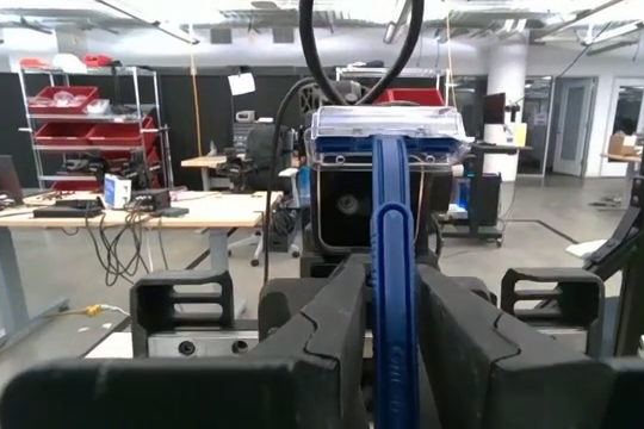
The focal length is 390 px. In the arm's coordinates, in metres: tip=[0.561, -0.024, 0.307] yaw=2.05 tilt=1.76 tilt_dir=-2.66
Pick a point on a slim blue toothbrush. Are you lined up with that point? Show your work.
Slim blue toothbrush: pixel (391, 240)
Spot straight below the gripper: (391, 285)
Offset right in the picture ≈ -0.001 m
Offset up in the picture ≈ -0.009 m (measured in the arm's xy plane; from this camera angle, the point appears above the landing spot)
Picture right, in the arm's axes = (cos(yaw), sin(yaw)) = (cos(2.05), sin(2.05)) = (-0.461, 0.887)
Picture up, in the arm's axes = (-sin(yaw), cos(yaw)) = (-0.887, -0.461)
Move = offset right · picture right + offset up · picture up = -0.001 · (-0.461, 0.887) + (-0.009) · (-0.887, -0.461) = (0.008, 0.003) m
Target = tip + move = (0.561, -0.024) + (0.008, 0.003) = (0.569, -0.021) m
Length of the move = √(0.008² + 0.003²) = 0.009 m
Lined up (within 0.02 m)? 0.009 < 0.02, so yes
